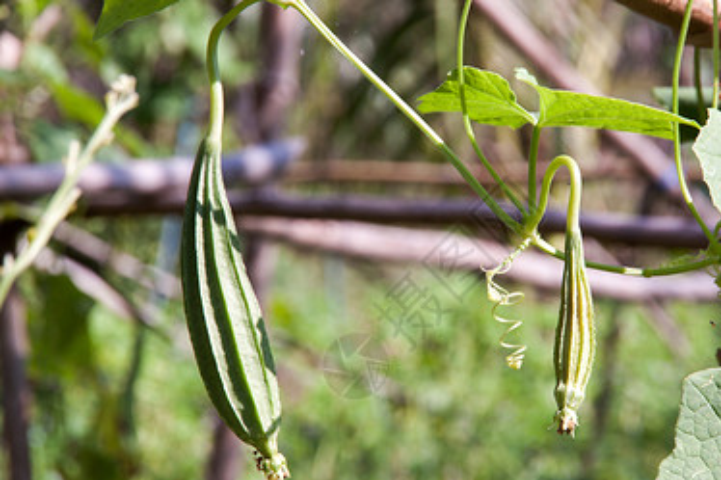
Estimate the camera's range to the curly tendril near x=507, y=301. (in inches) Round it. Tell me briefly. Approximately 33 inches.
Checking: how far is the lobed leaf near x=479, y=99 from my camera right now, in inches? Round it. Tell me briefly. About 31 inches from the camera.
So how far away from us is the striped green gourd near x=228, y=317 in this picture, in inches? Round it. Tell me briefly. 31 inches.
